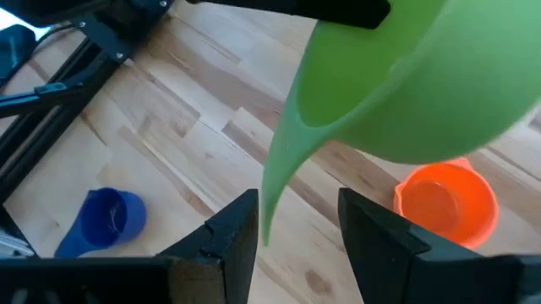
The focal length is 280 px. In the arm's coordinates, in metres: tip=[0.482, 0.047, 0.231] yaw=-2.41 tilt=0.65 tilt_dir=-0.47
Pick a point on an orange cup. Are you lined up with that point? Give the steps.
Orange cup: at (444, 203)
Where the gripper would land if lowered straight down: (337, 212)
Offset right in the picture ≈ 0.118 m
Offset up in the picture ≈ 0.009 m
Picture right, in the arm's axes = (cos(yaw), sin(yaw)) = (cos(-2.41), sin(-2.41)) = (-0.744, -0.668)
Picture up, in the arm's axes = (-sin(yaw), cos(yaw)) = (0.668, -0.744)
Move = offset right × picture right + offset up × picture up = 0.118 × (-0.744, -0.668) + 0.009 × (0.668, -0.744) = (-0.082, -0.086) m
Goal = tip + move = (0.482, 0.047) + (-0.082, -0.086) = (0.400, -0.039) m
Length of the move = √((-0.082)² + (-0.086)²) = 0.119 m
Lined up (within 0.02 m)? 0.119 ≥ 0.02, so no
